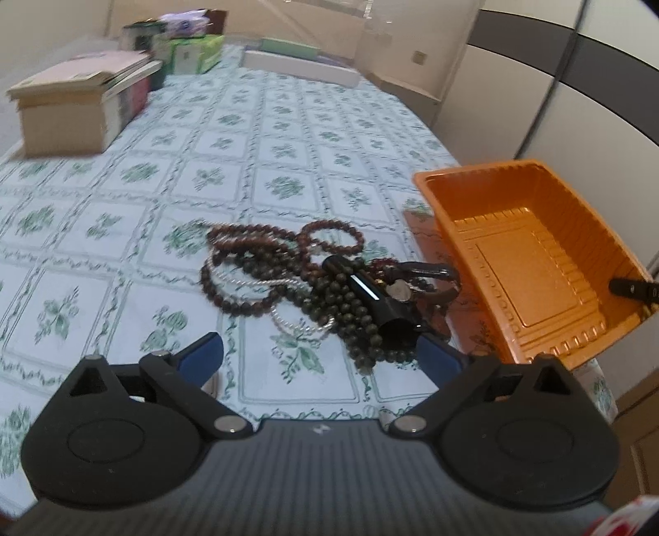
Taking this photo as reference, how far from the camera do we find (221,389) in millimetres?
161

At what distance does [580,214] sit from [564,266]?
0.069 m

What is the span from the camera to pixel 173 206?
0.270 m

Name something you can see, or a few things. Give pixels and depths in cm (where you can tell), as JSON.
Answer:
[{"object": "long white box", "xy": [301, 70], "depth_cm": 78.5}, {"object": "orange tray", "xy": [531, 264], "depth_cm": 30.2}, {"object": "bed", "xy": [231, 136], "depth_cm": 40.9}, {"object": "cardboard box", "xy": [66, 120]}]

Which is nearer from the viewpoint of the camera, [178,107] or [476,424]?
[476,424]

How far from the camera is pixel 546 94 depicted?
3.298ft

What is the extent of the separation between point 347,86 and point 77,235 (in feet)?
2.862

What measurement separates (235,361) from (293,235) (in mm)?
135

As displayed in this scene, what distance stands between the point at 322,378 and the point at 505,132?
1.673m

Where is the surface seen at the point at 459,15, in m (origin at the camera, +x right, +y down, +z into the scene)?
(0.948, -1.685, 1.436)

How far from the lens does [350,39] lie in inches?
59.25

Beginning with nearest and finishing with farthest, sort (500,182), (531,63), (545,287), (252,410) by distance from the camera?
(252,410)
(545,287)
(500,182)
(531,63)

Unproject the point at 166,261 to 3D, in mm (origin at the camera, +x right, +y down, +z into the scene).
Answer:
(-122, 0, 221)

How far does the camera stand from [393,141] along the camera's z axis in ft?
1.854

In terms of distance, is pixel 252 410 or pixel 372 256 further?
pixel 372 256

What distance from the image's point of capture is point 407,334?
214 mm

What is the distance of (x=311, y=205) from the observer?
0.328m

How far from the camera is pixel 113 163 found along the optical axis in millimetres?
298
